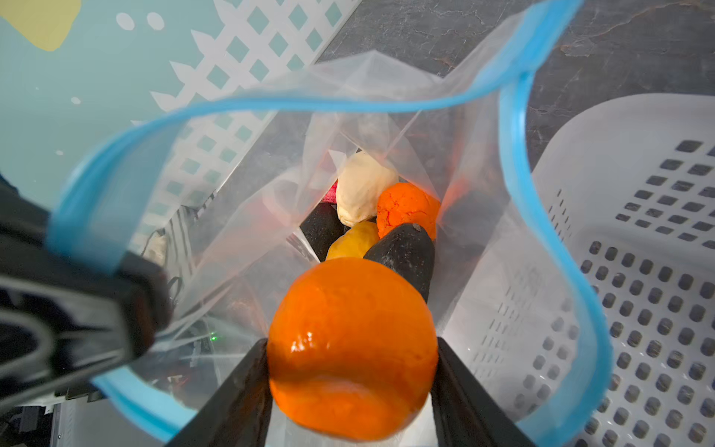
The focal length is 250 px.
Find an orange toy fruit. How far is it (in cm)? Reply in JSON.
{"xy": [351, 336], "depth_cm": 7.3}
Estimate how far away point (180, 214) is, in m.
0.57
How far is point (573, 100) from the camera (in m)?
0.24
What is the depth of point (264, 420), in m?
0.09
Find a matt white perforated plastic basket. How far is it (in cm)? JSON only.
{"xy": [624, 176], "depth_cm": 15.3}
